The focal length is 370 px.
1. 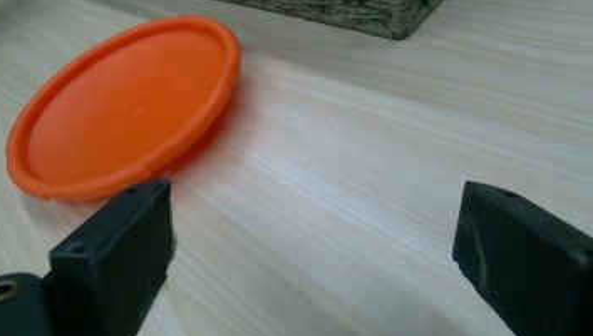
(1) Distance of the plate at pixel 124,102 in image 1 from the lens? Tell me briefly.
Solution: Somewhere near 0.233 m.
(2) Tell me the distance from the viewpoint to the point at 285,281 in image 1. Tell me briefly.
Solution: Looks like 0.141 m.
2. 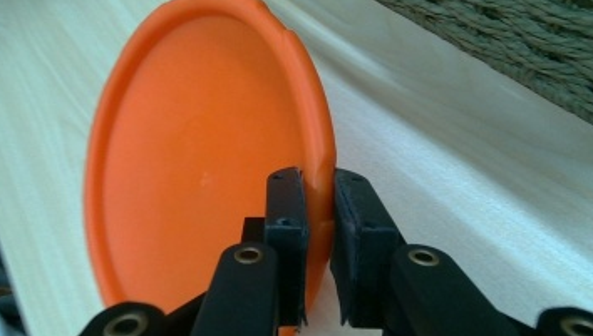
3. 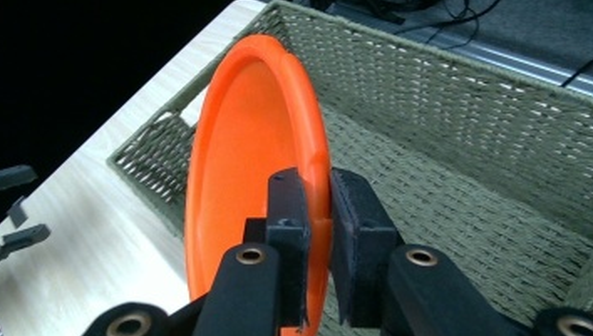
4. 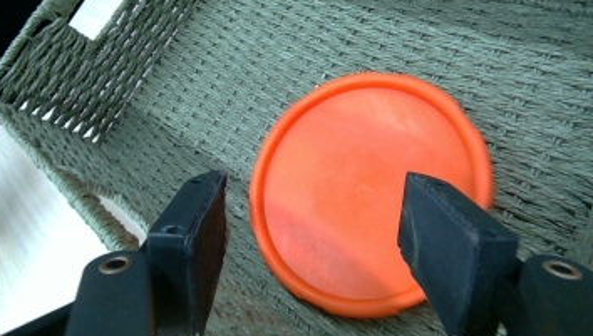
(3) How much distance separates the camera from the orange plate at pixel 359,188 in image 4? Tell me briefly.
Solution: Estimated at 0.229 m.
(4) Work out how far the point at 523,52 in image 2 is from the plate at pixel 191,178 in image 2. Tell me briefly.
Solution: 0.143 m or so.
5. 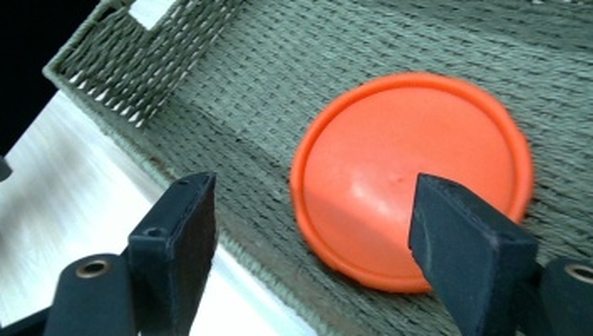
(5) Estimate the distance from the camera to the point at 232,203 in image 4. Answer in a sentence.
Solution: It's about 0.281 m away.
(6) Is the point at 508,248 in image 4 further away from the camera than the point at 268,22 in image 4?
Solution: no
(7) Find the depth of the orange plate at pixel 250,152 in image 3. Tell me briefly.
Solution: 0.212 m or so.
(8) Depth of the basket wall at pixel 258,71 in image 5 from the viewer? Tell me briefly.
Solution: Roughly 0.358 m from the viewpoint.
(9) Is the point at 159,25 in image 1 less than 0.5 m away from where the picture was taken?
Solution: yes
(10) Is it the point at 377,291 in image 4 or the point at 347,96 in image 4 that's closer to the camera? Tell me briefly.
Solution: Going with the point at 377,291 in image 4.
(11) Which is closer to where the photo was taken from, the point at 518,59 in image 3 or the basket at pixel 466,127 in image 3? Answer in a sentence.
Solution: It looks like the basket at pixel 466,127 in image 3 is nearer.
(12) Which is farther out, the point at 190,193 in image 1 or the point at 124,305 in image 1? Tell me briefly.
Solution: the point at 190,193 in image 1
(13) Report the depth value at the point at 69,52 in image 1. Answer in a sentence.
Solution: It's roughly 0.312 m from the lens.
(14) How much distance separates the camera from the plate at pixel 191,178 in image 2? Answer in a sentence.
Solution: The plate at pixel 191,178 in image 2 sits about 0.165 m away.
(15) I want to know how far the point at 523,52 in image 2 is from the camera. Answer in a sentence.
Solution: I'd say 0.140 m.
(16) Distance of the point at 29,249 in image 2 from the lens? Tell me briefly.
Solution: 0.198 m or so.
